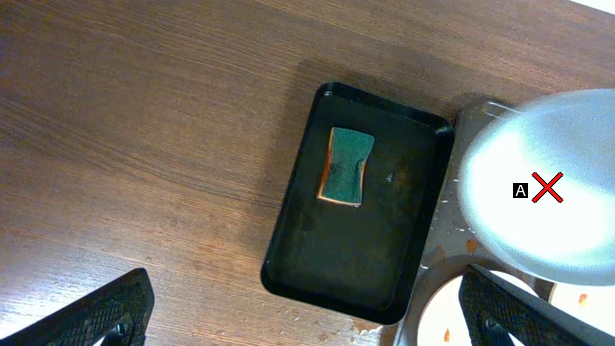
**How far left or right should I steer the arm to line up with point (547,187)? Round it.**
right: 9 inches

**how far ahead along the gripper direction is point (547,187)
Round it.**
7 inches

